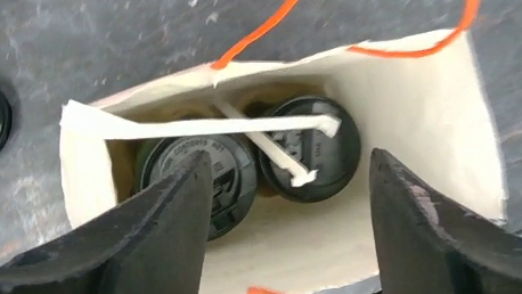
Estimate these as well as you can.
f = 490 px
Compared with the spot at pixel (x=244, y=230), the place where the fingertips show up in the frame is higher.
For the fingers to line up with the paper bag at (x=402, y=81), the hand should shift 3.0 inches right.
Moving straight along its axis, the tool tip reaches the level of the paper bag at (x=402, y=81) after 5.7 inches.
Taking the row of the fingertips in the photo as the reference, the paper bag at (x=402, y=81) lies above it.
